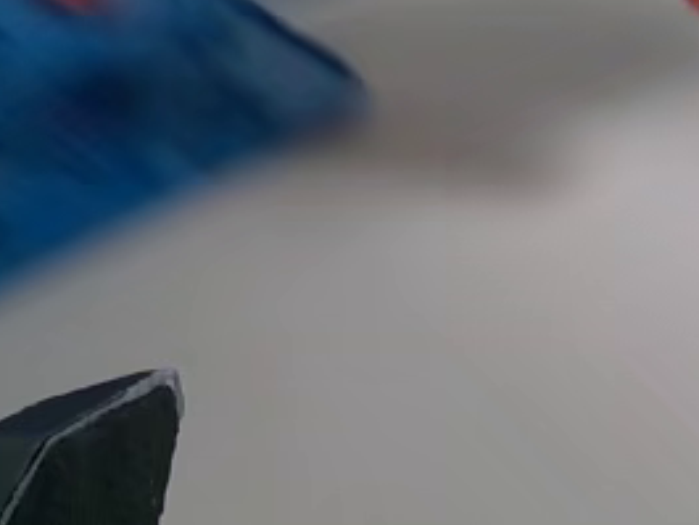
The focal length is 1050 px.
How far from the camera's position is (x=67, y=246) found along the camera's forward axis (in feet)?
0.680

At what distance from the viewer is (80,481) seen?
79 millimetres

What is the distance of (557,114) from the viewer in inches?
10.26

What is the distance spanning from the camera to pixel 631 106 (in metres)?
0.265

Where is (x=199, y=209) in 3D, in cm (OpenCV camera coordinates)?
(-3.2, -1.1, 22.7)

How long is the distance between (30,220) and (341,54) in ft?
0.343

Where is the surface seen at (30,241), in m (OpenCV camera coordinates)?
(-0.059, -0.004, 0.200)

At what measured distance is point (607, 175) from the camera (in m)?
0.244

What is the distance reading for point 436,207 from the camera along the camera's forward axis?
0.758 feet

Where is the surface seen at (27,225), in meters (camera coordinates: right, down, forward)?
(-0.059, -0.007, 0.197)

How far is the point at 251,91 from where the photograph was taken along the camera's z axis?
0.738 ft

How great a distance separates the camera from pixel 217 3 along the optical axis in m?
0.209

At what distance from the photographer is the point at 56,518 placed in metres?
0.074
